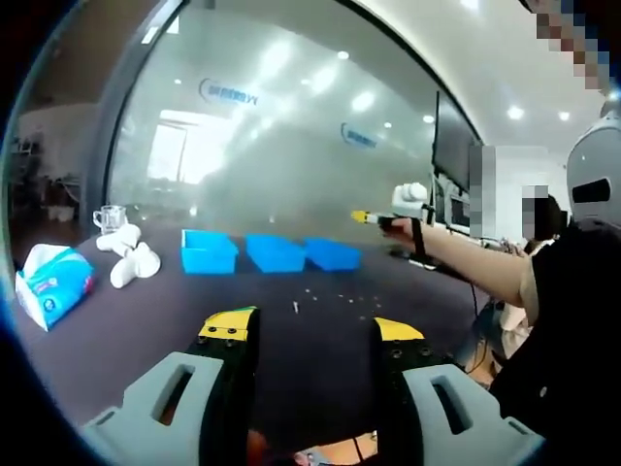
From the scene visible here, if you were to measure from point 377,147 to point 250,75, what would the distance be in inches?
29.04

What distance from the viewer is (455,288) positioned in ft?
1.647

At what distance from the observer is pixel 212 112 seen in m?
0.590

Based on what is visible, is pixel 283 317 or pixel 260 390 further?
pixel 283 317

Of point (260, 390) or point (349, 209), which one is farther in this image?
point (349, 209)

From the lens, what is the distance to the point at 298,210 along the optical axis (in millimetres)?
856

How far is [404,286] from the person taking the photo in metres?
0.488

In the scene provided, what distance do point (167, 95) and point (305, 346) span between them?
839mm

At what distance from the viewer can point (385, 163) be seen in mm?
1082

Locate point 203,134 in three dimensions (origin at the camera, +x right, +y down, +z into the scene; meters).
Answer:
(-0.397, -0.317, 0.594)

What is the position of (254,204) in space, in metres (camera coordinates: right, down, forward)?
(-0.233, -0.077, 0.753)

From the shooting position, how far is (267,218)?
2.601 ft

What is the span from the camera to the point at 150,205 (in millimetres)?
543

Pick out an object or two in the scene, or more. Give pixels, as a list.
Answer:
- blue tissue pack (53, 284)
- glass cup (110, 217)
- frosted glass wall (291, 146)
- dark table (146, 330)

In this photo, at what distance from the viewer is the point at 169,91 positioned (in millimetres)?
474

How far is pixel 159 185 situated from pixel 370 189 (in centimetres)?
96.7

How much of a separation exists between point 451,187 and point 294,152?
109.2 centimetres

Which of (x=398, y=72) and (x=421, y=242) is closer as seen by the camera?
(x=421, y=242)
